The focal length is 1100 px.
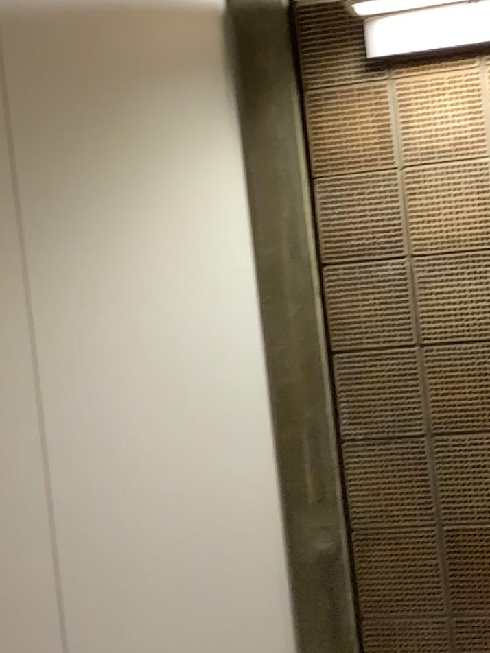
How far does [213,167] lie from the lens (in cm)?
304

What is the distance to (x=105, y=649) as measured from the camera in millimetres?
2848

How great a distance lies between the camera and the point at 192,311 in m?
3.01

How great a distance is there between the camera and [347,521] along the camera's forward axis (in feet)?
10.4

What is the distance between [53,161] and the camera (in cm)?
275

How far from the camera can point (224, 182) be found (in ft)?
10.0

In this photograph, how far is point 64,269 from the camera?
278 cm

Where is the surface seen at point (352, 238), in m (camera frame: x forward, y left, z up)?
(3.08, -0.30, 0.25)

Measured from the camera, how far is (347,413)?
314 cm

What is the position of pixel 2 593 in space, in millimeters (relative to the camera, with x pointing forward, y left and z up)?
(2680, 560, -617)

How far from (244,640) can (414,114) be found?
153 cm

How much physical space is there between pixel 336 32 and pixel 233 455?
121 centimetres

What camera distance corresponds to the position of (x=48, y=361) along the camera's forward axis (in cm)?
275

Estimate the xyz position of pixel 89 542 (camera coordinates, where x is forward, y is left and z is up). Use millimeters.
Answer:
(2822, 380, -531)
